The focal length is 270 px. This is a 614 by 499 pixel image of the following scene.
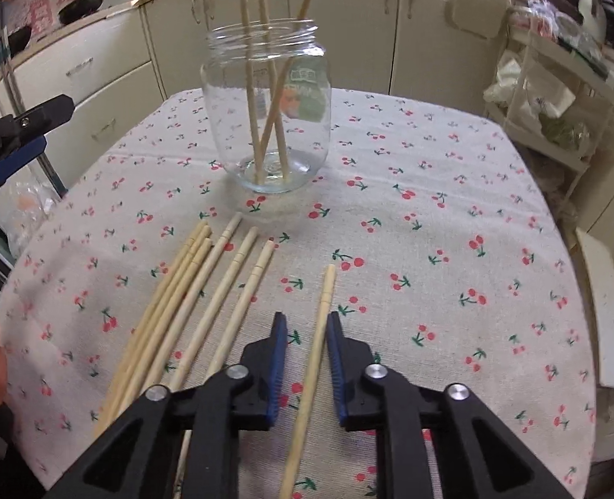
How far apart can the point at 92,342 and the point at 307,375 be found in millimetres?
135

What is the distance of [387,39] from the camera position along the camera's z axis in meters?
0.646

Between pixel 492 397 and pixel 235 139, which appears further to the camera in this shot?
pixel 235 139

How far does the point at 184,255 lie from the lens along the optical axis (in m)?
0.156

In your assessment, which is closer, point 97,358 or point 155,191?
point 97,358

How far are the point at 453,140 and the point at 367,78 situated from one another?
29.27 inches

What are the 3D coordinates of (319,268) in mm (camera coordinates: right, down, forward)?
(7, 11, 152)

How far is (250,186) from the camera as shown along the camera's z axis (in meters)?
0.189

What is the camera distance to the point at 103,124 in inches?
32.70

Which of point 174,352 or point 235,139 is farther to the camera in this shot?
point 235,139

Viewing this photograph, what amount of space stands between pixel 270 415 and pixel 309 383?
51mm

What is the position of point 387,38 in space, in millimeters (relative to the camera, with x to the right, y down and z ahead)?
(263, -696, 643)

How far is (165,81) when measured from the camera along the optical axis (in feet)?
3.389

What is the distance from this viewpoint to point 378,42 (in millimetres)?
665

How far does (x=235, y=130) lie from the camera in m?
0.151

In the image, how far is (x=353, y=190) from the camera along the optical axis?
19.1 centimetres

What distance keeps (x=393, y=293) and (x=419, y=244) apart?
4.1 cm

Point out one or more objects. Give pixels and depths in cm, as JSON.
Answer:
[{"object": "cherry cloth", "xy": [457, 236], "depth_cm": 16.1}, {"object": "lone chopstick", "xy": [312, 357], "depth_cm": 12.0}, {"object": "jar", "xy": [267, 106], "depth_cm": 13.7}]
